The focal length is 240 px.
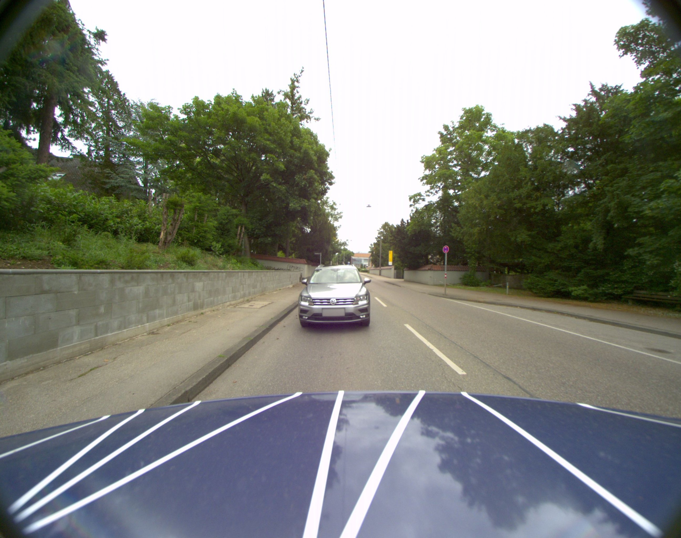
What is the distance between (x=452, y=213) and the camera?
906 inches

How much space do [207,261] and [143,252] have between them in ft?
10.3

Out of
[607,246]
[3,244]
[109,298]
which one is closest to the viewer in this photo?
[109,298]

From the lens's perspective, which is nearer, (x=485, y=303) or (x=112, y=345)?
(x=112, y=345)

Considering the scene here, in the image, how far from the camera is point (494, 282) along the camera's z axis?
23.2 metres

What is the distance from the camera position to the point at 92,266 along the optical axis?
4.79 meters

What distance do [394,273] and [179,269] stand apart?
3617cm

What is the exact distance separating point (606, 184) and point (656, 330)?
262 inches

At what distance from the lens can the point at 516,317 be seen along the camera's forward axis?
8.79 meters

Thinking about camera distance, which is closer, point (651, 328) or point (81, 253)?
point (81, 253)

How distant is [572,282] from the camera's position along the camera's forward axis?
493 inches

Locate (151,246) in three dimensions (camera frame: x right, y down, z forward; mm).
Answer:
(-7371, -999, 9274)

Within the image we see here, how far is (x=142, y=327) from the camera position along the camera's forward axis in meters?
4.69

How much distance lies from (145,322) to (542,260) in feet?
57.6

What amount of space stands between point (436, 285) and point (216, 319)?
824 inches

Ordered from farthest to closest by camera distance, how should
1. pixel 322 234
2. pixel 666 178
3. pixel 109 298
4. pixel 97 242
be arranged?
pixel 322 234
pixel 666 178
pixel 97 242
pixel 109 298

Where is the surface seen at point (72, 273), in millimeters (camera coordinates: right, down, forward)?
(-5232, 35, 4645)

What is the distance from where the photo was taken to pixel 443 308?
10.1m

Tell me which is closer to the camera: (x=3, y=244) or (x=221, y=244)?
(x=3, y=244)

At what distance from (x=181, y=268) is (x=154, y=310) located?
10.6 ft

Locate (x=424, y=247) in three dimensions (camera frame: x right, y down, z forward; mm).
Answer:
(8582, -2455, 24673)

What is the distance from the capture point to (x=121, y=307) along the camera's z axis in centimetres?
422

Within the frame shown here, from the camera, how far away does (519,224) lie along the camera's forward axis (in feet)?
47.0
